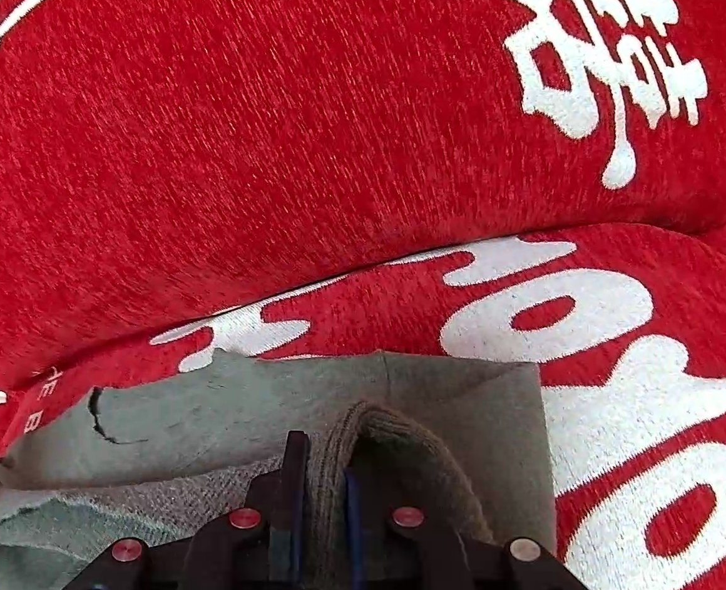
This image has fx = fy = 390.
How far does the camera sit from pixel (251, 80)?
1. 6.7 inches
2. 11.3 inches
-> 1
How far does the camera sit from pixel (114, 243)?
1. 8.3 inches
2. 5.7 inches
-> 1
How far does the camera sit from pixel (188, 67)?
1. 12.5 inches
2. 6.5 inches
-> 2
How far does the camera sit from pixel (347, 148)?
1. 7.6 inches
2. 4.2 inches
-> 1
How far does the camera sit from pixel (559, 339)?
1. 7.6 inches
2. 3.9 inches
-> 1
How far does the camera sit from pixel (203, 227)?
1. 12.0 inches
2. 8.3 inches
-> 2
